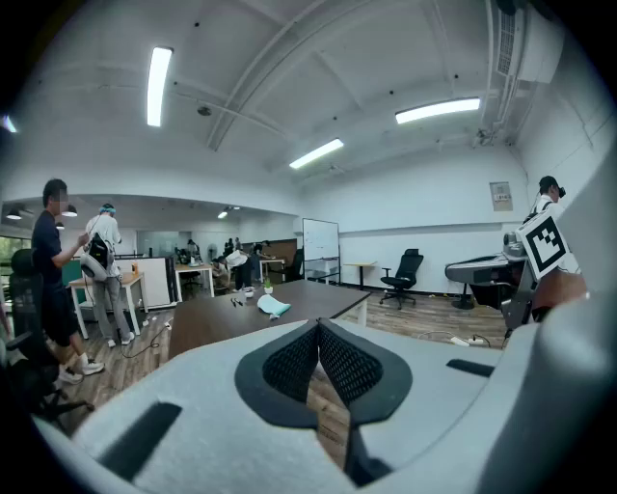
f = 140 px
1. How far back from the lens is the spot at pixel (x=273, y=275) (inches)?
approximately 205.9 in
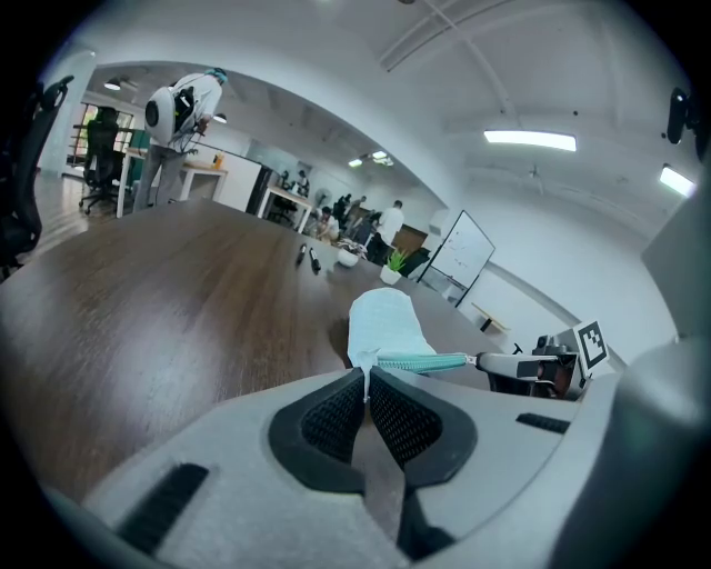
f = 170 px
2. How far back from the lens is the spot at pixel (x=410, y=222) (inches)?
approximately 177.0 in
